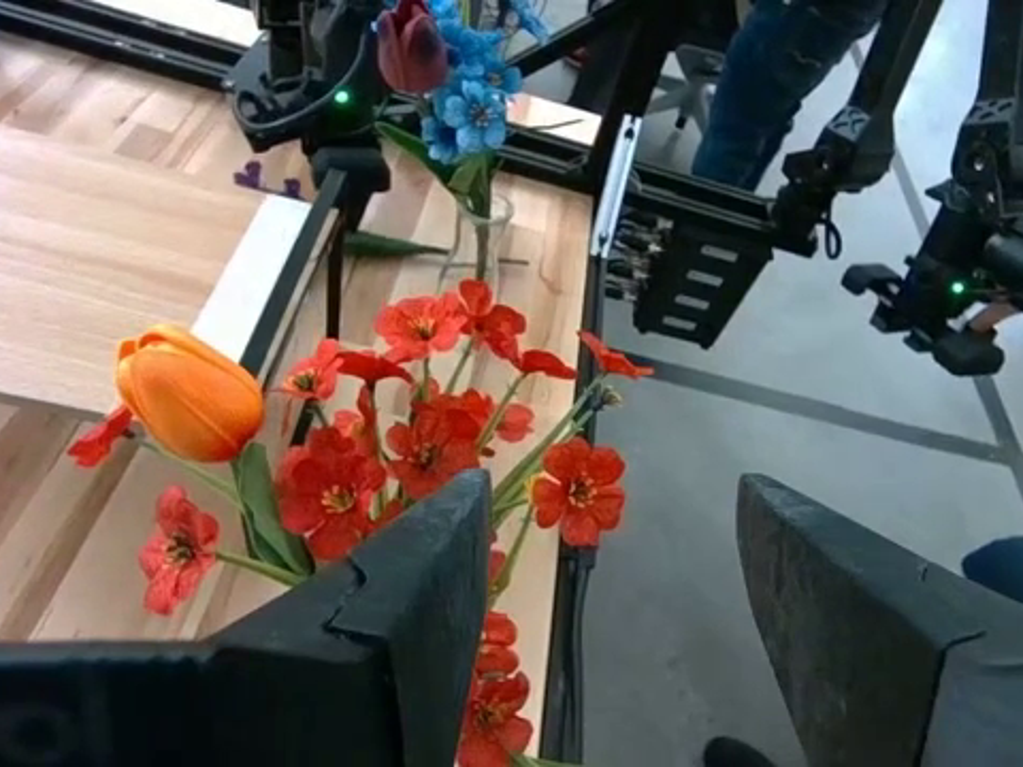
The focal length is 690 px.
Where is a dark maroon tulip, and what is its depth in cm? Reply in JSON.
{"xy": [412, 52], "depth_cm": 37.1}
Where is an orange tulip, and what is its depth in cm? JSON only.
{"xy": [188, 393], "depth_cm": 19.5}
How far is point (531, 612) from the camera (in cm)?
49.1
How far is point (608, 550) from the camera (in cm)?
147.2
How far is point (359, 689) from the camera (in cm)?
5.3
